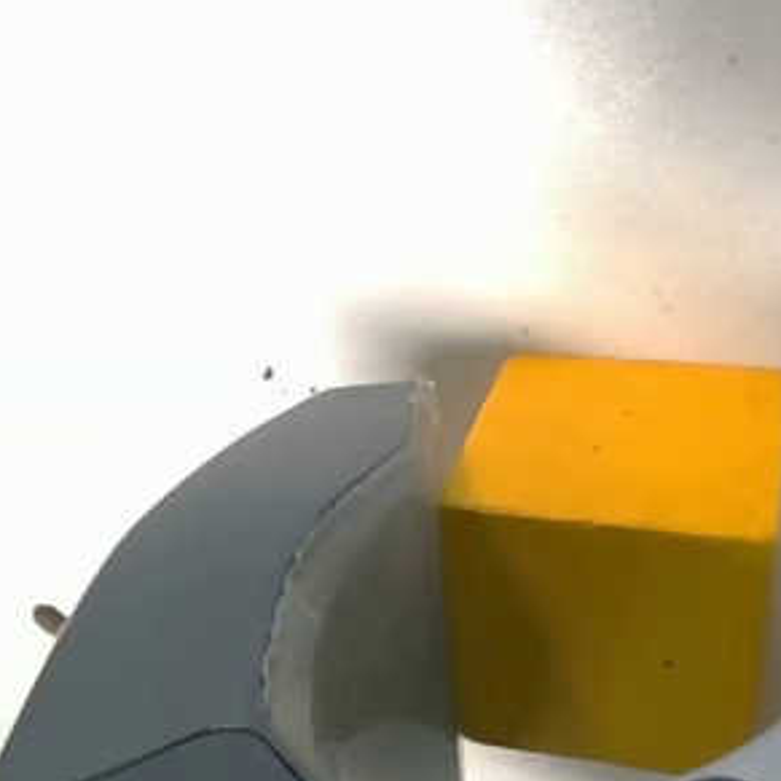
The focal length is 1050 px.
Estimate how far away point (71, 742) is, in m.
0.076
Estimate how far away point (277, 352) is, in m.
0.166
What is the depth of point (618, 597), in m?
0.121
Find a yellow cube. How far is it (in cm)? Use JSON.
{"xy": [618, 556], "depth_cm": 11.8}
